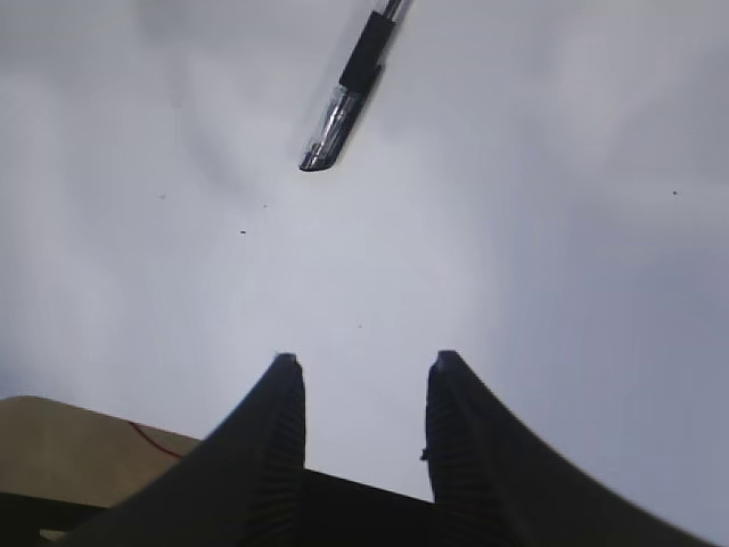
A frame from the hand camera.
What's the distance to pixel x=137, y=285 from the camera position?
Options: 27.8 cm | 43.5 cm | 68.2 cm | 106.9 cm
27.8 cm

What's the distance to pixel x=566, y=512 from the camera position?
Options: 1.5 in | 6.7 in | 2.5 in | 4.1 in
2.5 in

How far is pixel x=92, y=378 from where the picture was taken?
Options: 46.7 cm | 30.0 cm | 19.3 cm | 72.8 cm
30.0 cm

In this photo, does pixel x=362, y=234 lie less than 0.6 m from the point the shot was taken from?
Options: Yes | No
Yes

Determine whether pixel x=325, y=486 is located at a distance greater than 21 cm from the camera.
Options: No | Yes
Yes

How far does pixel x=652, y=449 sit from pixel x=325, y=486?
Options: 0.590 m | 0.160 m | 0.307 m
0.160 m

